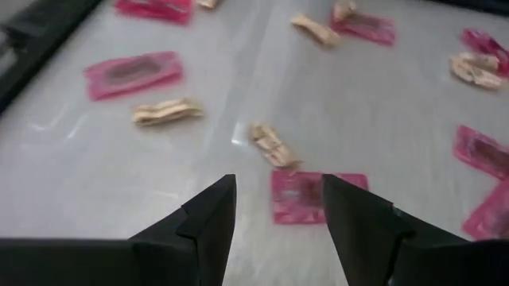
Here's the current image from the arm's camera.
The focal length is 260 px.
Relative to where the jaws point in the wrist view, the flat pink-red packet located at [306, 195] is 85 mm down.
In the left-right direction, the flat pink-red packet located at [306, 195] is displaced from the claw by 42 mm to the right.
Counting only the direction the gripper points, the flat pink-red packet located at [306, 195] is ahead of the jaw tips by 140 mm.
